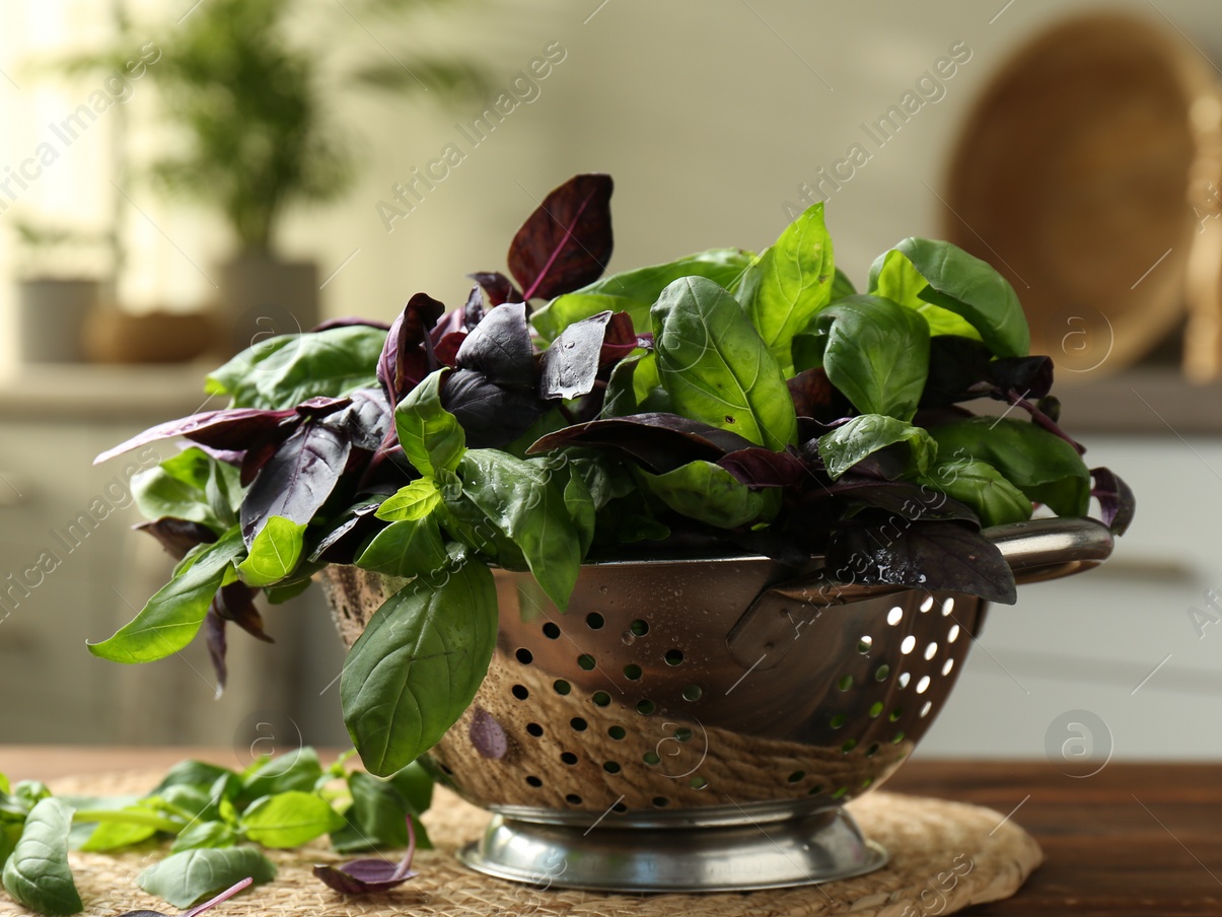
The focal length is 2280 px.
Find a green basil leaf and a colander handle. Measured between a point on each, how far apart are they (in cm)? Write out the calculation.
Green basil leaf: pixel (638, 289), depth ≈ 72.6 cm
Colander handle: pixel (1013, 546), depth ≈ 67.9 cm
Gap in the image plane ≈ 13.5 cm
Depth gap = 72.6 − 67.9 = 4.7 cm
Straight-line distance = √(gap in the image plane² + depth gap²) = √(13.5² + 4.7²) = 14.3 cm
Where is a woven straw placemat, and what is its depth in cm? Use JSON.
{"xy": [521, 912], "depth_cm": 71.0}
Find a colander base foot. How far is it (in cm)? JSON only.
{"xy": [677, 855], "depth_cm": 73.3}
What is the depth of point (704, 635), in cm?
69.9
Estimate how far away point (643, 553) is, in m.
0.691
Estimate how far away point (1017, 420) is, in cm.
72.8
